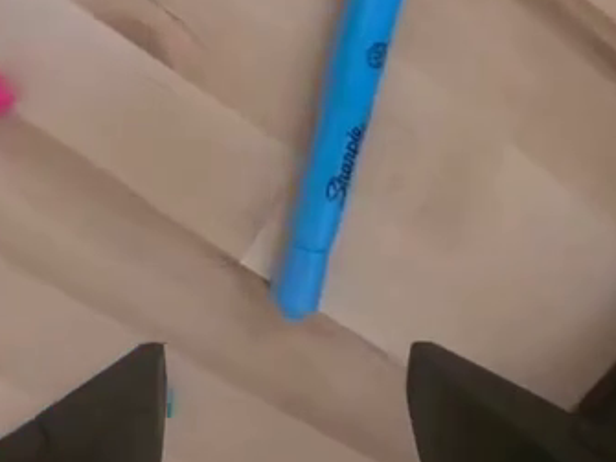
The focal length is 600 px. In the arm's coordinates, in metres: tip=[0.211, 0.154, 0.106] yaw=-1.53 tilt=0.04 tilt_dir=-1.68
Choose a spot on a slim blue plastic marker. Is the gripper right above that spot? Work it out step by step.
Slim blue plastic marker: pixel (337, 140)
Where the gripper would land: (253, 201)
Offset right in the image ~ 0.026 m
Offset up in the image ~ 0.025 m
Image right, in the arm's axes = (cos(yaw), sin(yaw)) = (cos(-1.53), sin(-1.53)) = (0.041, -0.999)
Image up, in the arm's axes = (-sin(yaw), cos(yaw)) = (0.999, 0.041)
Move = offset right * image right + offset up * image up = 0.026 * (0.041, -0.999) + 0.025 * (0.999, 0.041) = (0.026, -0.025) m
Target = tip + move = (0.211, 0.154) + (0.026, -0.025) = (0.237, 0.129) m
Length of the move = sqrt(0.026**2 + (-0.025)**2) = 0.036 m
Lined up (within 0.02 m)? 0.036 >= 0.02, so no
